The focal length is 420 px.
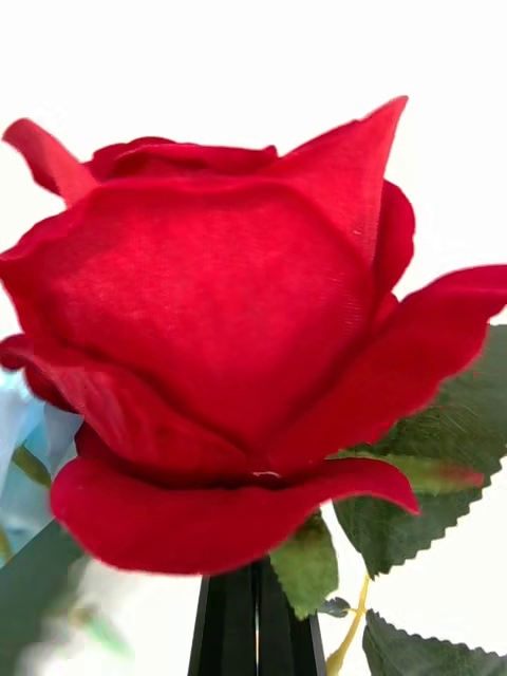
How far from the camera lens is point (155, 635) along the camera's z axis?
17.9 cm

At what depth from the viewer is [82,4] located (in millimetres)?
119

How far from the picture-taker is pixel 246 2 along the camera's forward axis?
120mm

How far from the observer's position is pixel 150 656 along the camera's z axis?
18.2 centimetres

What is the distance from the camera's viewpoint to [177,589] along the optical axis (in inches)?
6.82

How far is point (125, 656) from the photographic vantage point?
0.181 meters

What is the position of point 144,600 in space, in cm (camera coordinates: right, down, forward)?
(-4.4, 11.1, 17.4)

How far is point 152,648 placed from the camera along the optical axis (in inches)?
7.10

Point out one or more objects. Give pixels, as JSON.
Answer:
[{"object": "red flower", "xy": [226, 348]}]

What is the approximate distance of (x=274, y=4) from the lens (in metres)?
0.120
